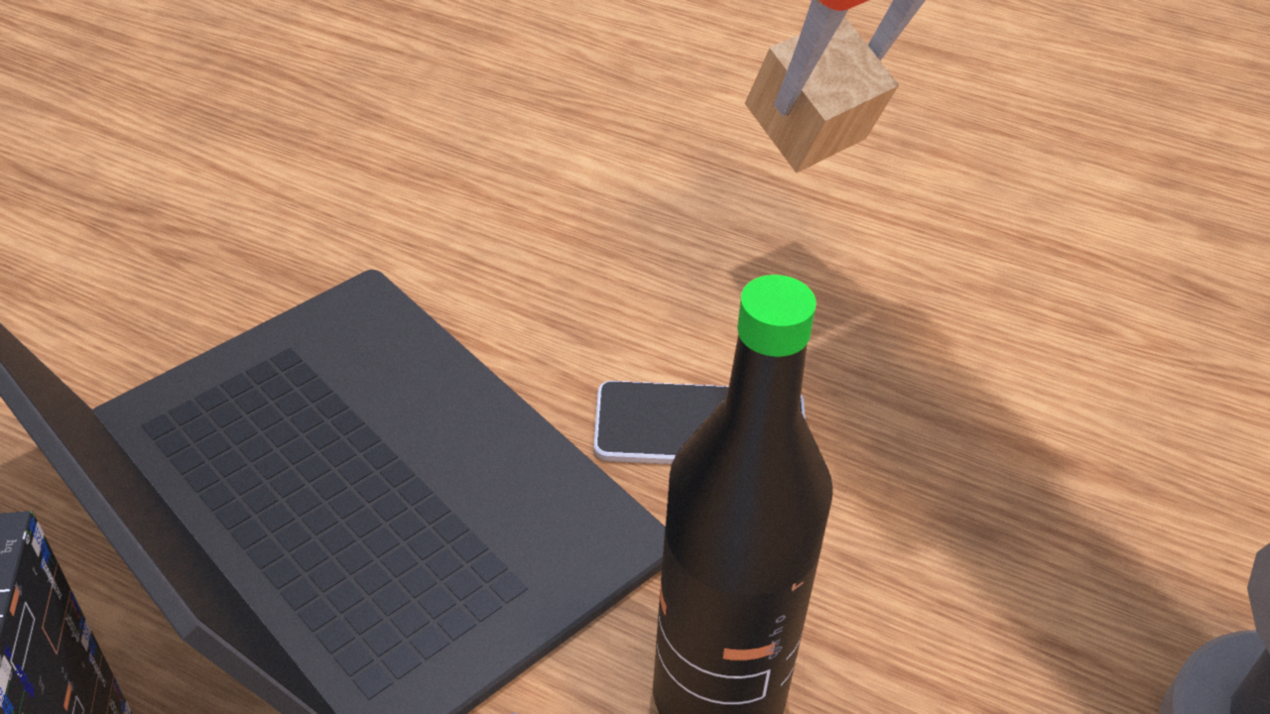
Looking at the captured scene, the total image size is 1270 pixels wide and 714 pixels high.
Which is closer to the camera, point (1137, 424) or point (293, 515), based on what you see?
point (293, 515)

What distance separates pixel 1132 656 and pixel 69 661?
0.577 meters

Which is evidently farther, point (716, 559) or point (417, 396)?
point (417, 396)

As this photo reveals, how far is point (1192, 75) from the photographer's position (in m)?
1.190

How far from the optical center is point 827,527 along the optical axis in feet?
2.652

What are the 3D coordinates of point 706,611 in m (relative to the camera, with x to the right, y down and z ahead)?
(0.034, 0.121, 0.609)

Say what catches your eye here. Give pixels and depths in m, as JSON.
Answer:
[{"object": "laptop", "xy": [346, 507], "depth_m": 0.791}, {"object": "bottle", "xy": [744, 524], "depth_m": 0.562}]

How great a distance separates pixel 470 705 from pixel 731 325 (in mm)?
354

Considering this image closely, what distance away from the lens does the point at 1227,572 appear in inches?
31.22

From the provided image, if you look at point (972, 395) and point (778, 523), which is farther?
point (972, 395)

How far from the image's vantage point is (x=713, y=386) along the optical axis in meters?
0.880

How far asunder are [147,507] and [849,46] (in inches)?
20.35

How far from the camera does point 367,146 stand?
1074 millimetres

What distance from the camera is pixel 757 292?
51.4cm

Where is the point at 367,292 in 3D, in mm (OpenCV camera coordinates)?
(-195, -47, 930)

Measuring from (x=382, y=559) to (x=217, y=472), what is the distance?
0.428ft

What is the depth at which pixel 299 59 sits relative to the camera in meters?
1.163

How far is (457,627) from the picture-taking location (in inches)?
28.87
